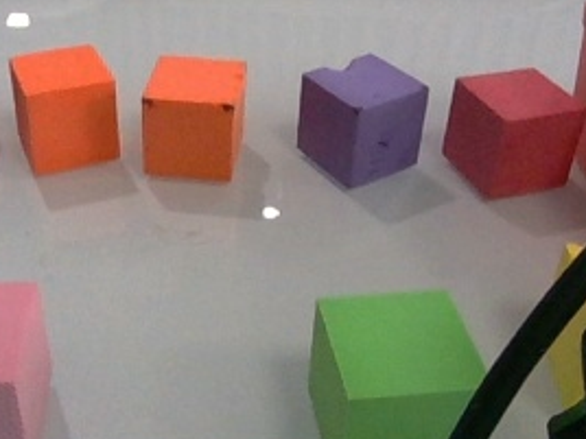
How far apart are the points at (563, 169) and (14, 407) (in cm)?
39.0
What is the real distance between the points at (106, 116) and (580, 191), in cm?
31.7
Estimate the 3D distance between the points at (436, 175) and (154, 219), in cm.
19.7
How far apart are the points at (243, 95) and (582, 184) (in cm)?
23.2
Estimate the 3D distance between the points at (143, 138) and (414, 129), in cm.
18.2
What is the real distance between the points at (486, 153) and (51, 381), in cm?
30.9
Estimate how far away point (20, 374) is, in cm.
35.8
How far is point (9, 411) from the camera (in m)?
0.36
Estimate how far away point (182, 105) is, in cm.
56.0
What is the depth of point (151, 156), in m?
0.56
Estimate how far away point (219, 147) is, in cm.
55.8
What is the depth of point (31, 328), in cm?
37.8
